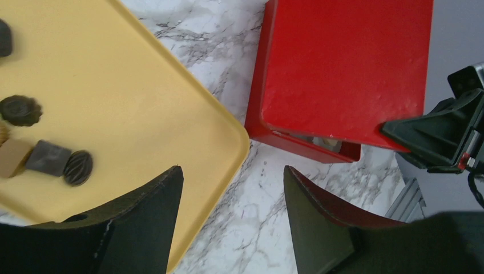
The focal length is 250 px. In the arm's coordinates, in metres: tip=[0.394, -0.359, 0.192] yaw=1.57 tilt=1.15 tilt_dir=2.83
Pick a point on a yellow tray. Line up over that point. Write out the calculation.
Yellow tray: at (130, 109)
Where the gripper would land: (154, 178)
Gap right in the picture ≈ -0.032 m
Gap up in the picture ≈ 0.075 m
Picture right, in the arm's axes = (cos(yaw), sin(yaw)) = (cos(1.57), sin(1.57)) = (0.001, 1.000)
Picture up, in the arm's axes = (-sin(yaw), cos(yaw)) = (-1.000, 0.001)
Move = gap right × picture right + gap up × picture up = -0.032 × (0.001, 1.000) + 0.075 × (-1.000, 0.001) = (-0.075, -0.032) m
Target = tip + move = (0.394, -0.359) + (-0.075, -0.032) = (0.319, -0.391) m
Length of the move = √((-0.075)² + (-0.032)²) = 0.082 m
Lined up to begin with (within 0.02 m)? 0.082 ≥ 0.02, so no
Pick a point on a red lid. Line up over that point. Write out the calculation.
Red lid: at (347, 74)
Where the gripper would land: (154, 178)
Gap right in the picture ≈ 0.177 m
Gap up in the picture ≈ 0.119 m
Picture right, in the arm's axes = (cos(yaw), sin(yaw)) = (cos(1.57), sin(1.57)) = (0.001, 1.000)
Picture up, in the arm's axes = (-sin(yaw), cos(yaw)) = (-1.000, 0.001)
Move = gap right × picture right + gap up × picture up = 0.177 × (0.001, 1.000) + 0.119 × (-1.000, 0.001) = (-0.119, 0.177) m
Target = tip + move = (0.394, -0.359) + (-0.119, 0.177) = (0.275, -0.182) m
Length of the move = √((-0.119)² + 0.177²) = 0.213 m
Lined up to begin with (within 0.02 m)? 0.213 ≥ 0.02, so no
